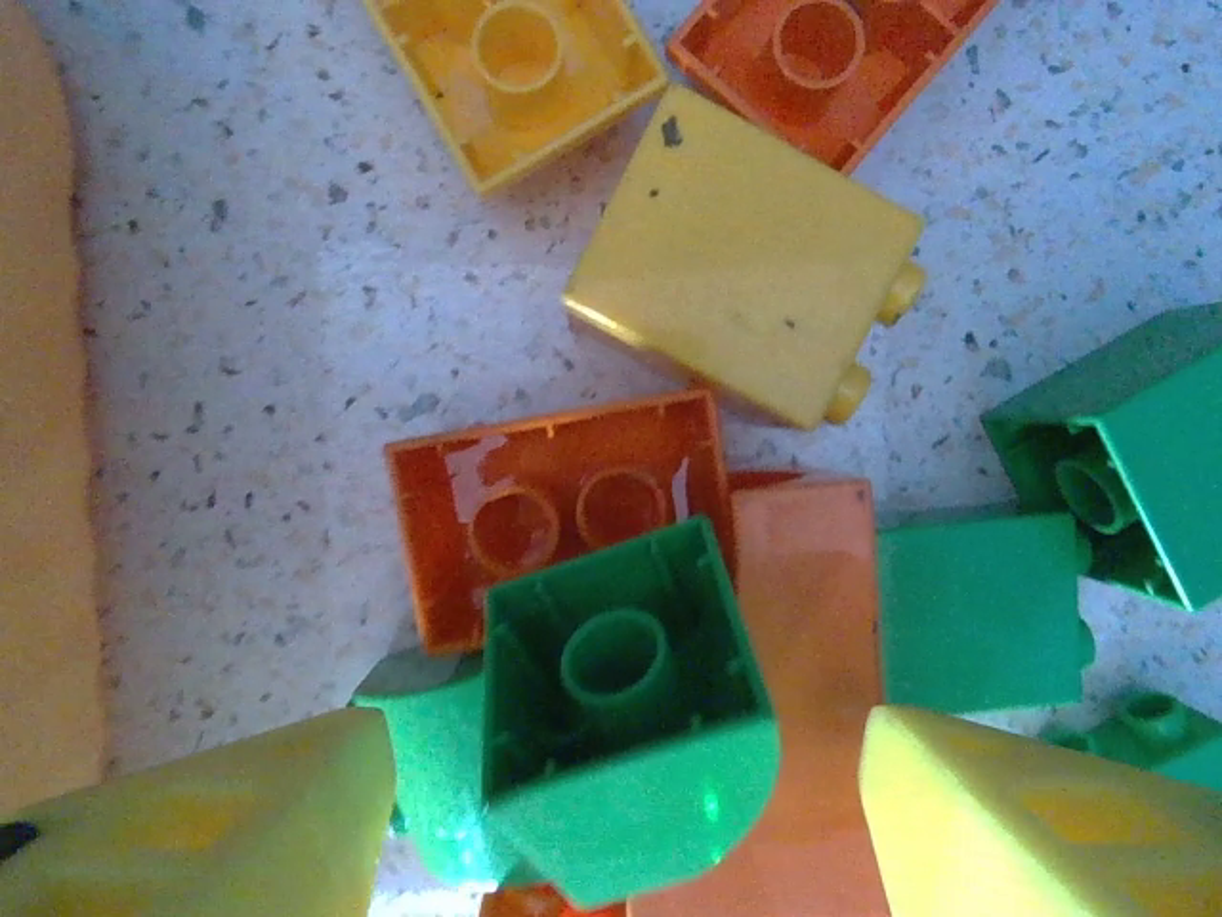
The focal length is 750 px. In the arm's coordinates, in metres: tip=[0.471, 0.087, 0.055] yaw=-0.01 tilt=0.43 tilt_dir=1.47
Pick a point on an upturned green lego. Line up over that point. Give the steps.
Upturned green lego: at (619, 719)
Where the gripper would land: (625, 743)
Error right in the picture ≈ -0.001 m
Error up in the picture ≈ 0.007 m
Picture right, in the arm's axes = (cos(yaw), sin(yaw)) = (cos(-0.01), sin(-0.01)) = (1.000, -0.010)
Picture up, in the arm's axes = (-sin(yaw), cos(yaw)) = (0.010, 1.000)
Move = error right * picture right + error up * picture up = -0.001 * (1.000, -0.010) + 0.007 * (0.010, 1.000) = (-0.001, 0.007) m
Goal = tip + move = (0.471, 0.087) + (-0.001, 0.007) = (0.470, 0.094) m
Distance to move = sqrt((-0.001)^2 + 0.007^2) = 0.007 m
Lined up to begin with (within 0.02 m)? 0.007 < 0.02, so yes
